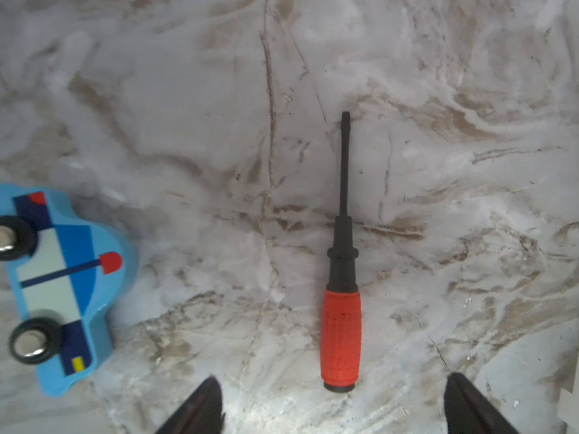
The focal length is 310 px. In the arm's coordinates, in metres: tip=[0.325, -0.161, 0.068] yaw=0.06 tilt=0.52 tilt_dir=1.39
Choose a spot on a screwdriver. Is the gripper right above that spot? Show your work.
Screwdriver: pixel (342, 304)
Where the gripper would land: (313, 332)
Offset right in the picture ≈ 0.012 m
Offset up in the picture ≈ 0.015 m
Picture right, in the arm's axes = (cos(yaw), sin(yaw)) = (cos(0.06), sin(0.06)) = (0.998, 0.060)
Picture up, in the arm's axes = (-sin(yaw), cos(yaw)) = (-0.060, 0.998)
Move = offset right · picture right + offset up · picture up = 0.012 · (0.998, 0.060) + 0.015 · (-0.060, 0.998) = (0.011, 0.016) m
Goal = tip + move = (0.325, -0.161) + (0.011, 0.016) = (0.336, -0.145) m
Length of the move = √(0.011² + 0.016²) = 0.019 m
Lined up (within 0.02 m)? 0.019 < 0.02, so yes
